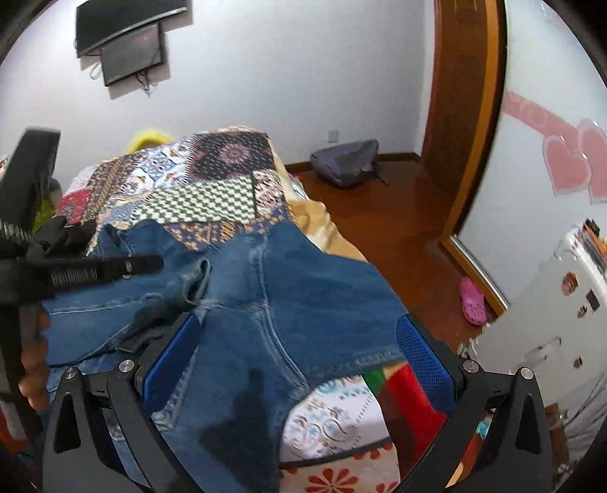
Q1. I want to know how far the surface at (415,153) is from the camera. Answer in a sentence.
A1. Relative to the camera, the surface at (415,153) sits at a depth of 71.0 inches.

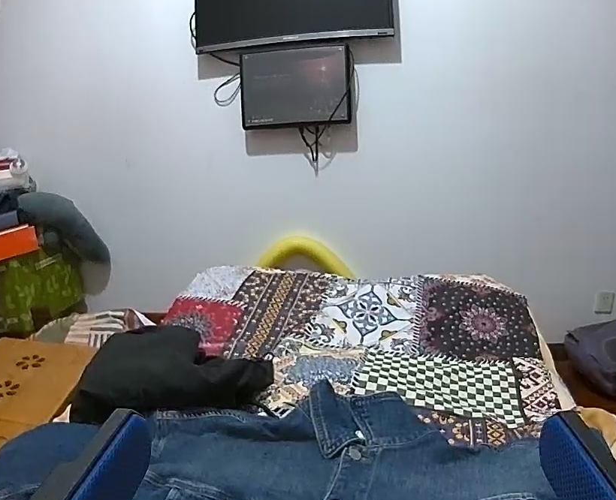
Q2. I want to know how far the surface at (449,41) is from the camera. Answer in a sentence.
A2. Relative to the camera, the surface at (449,41) sits at a depth of 59.0 inches.

